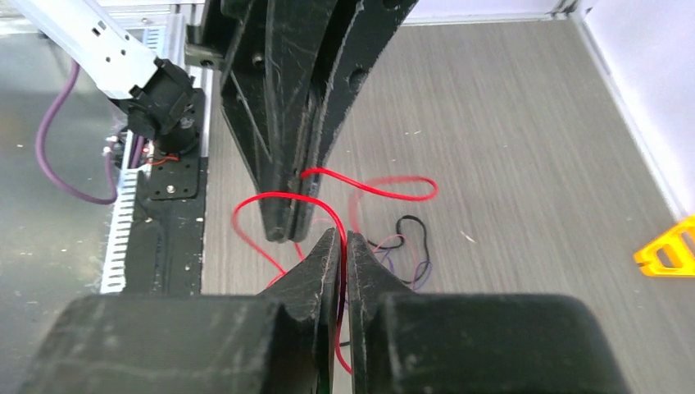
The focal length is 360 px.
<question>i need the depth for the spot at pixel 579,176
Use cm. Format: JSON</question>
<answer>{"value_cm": 56.2}</answer>
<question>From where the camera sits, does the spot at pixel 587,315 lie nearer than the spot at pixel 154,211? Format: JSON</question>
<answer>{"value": true}</answer>
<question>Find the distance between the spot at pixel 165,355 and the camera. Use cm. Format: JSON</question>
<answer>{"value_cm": 3.1}</answer>
